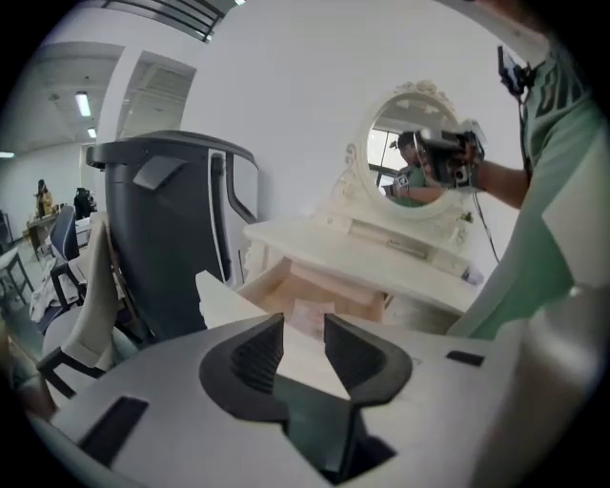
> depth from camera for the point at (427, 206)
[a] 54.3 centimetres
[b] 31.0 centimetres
a
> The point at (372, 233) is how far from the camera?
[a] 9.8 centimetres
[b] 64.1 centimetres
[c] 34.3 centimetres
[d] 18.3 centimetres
b
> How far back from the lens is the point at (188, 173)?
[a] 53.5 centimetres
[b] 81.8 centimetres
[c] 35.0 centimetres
c
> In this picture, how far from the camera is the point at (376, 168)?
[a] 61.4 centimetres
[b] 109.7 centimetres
a
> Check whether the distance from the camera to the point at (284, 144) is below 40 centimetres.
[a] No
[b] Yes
a
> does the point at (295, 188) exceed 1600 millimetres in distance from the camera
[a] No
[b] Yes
a
